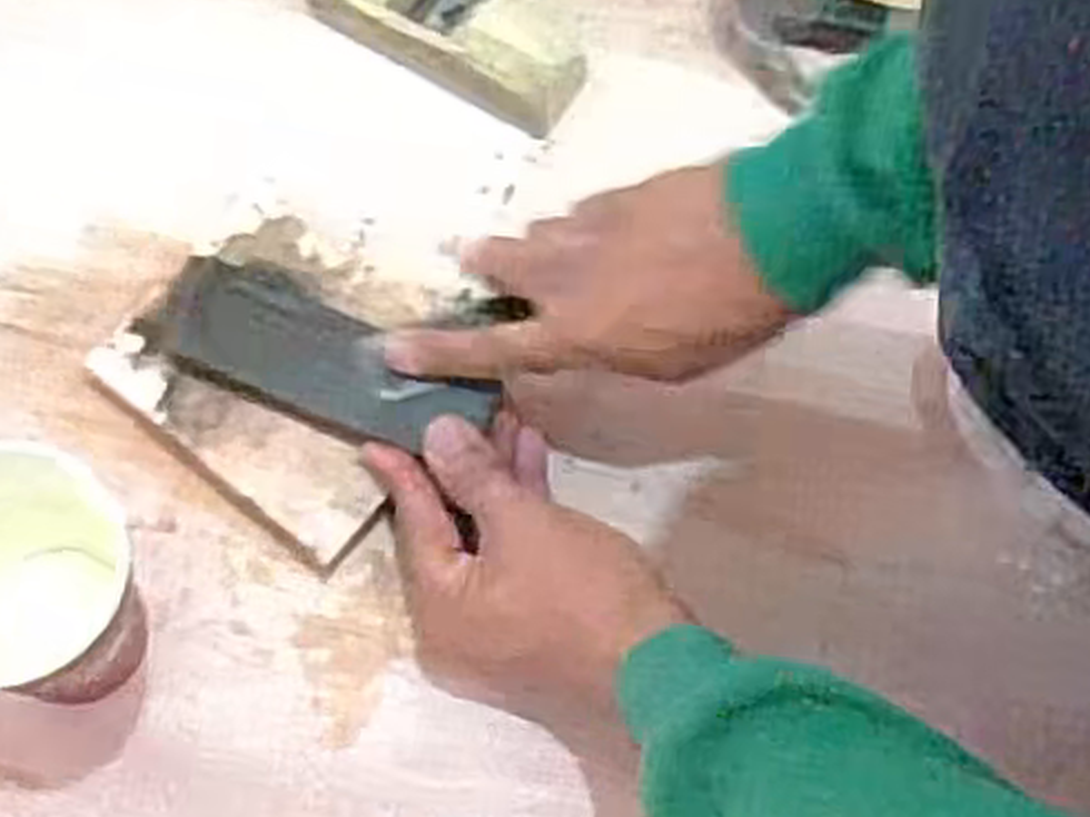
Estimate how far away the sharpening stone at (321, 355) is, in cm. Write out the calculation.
Edges: (162, 293), (485, 430)
True size ≈ 15.9 cm
Size in pixels = √((485 - 162)² + (430 - 293)²) = 351 px
Focal length ≈ 1320 px
Distance = focal length · true size / size in pixels = 1320 · 15.9 / 351 = 59.8 cm
